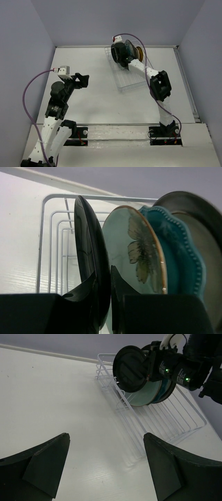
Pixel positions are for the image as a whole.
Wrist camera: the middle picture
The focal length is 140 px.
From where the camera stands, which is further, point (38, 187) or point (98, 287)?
point (38, 187)

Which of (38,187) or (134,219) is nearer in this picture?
(134,219)

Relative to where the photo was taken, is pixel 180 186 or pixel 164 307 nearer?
pixel 164 307

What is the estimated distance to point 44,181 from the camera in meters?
0.351

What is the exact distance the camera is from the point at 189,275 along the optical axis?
12.7 centimetres

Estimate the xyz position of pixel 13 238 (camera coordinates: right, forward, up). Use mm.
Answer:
(-211, 292, 28)

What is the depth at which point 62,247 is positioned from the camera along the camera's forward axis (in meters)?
0.307

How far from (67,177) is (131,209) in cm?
27.5

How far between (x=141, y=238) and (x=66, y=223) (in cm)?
22.6

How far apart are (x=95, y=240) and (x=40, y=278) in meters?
0.223

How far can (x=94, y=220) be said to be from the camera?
0.119 metres

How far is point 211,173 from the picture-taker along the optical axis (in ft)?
0.901

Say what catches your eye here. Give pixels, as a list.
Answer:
- small black plate (91, 247)

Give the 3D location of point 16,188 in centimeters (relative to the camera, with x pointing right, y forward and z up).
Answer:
(-22.8, 32.7, 15.1)

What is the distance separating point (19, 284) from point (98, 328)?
0.238 m

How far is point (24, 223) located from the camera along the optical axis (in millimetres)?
305

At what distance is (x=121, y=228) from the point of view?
20.1 centimetres

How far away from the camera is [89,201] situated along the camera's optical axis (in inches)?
14.00
